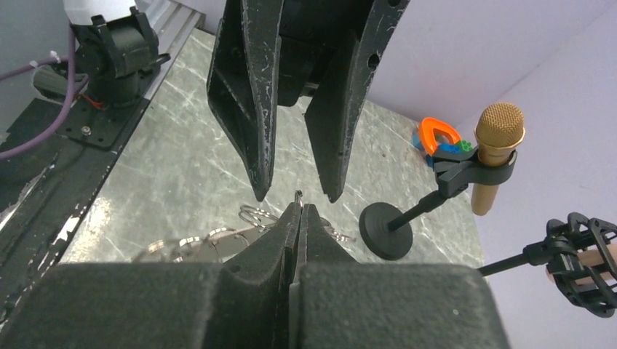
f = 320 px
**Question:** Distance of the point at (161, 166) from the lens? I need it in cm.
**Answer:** Estimated at 47.1 centimetres.

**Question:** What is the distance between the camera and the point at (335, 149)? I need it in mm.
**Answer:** Approximately 178 millimetres.

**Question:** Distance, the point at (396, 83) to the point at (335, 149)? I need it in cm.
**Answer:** Around 67.2 centimetres.

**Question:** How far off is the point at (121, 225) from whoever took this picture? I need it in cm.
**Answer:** It's 40.6 centimetres away.

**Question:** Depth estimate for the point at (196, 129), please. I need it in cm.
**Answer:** Roughly 53.0 centimetres from the viewpoint.

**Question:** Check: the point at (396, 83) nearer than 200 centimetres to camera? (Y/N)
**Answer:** Y

